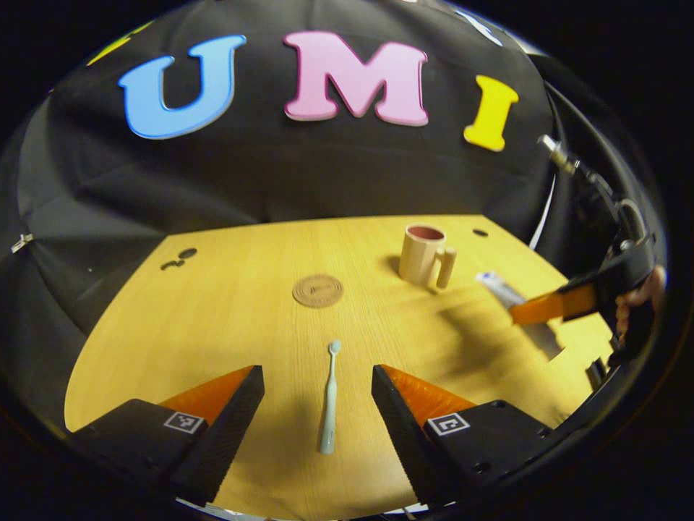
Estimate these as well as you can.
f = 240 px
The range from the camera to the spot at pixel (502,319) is 34 cm.
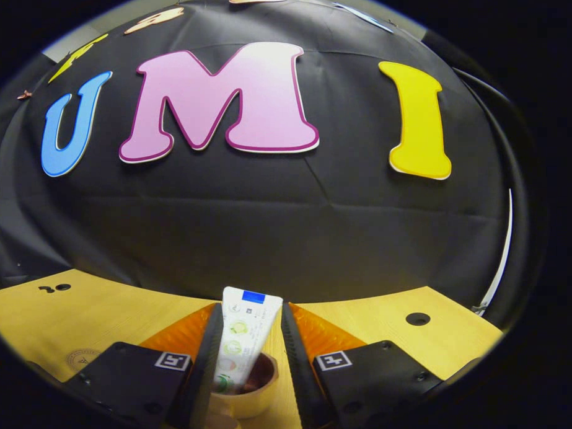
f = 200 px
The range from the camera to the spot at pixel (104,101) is 23 cm.
